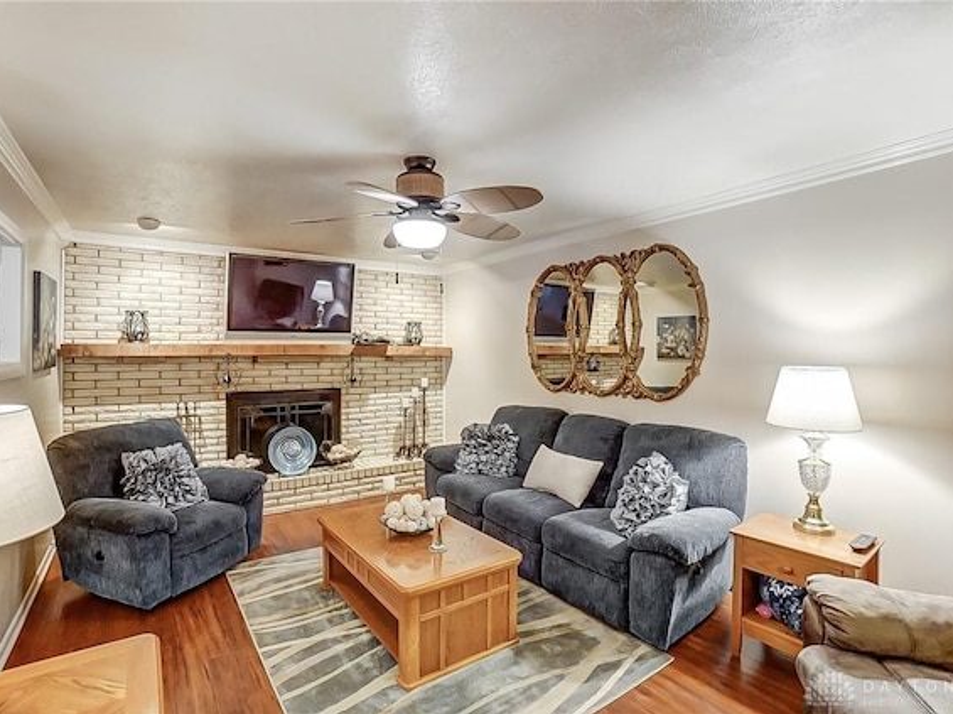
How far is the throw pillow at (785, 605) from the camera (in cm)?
240.6
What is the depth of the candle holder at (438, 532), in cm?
266.6
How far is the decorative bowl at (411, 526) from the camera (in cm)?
279.8
